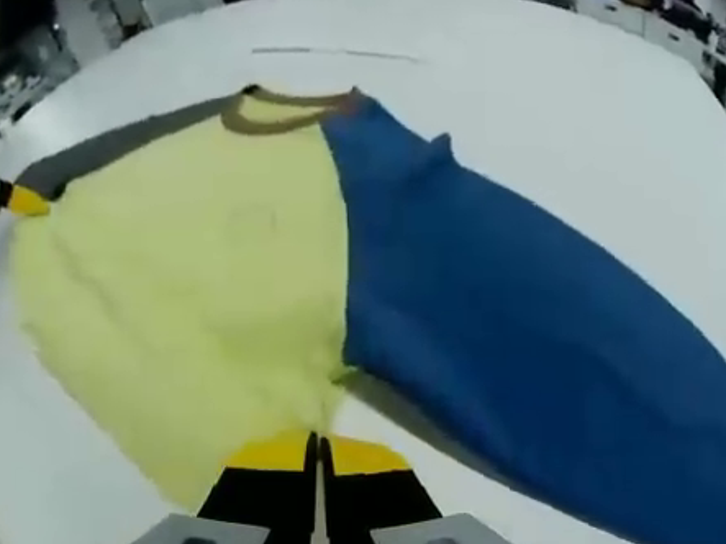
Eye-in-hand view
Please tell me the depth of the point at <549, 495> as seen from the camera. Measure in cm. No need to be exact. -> roughly 9 cm
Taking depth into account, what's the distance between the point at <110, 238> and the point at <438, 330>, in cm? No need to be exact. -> roughly 22 cm
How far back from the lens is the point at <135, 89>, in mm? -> roughly 458 mm
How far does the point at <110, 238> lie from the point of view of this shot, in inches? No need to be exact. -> roughly 8 in
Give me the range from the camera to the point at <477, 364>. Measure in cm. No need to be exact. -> roughly 12 cm
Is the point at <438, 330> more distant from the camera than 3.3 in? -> yes
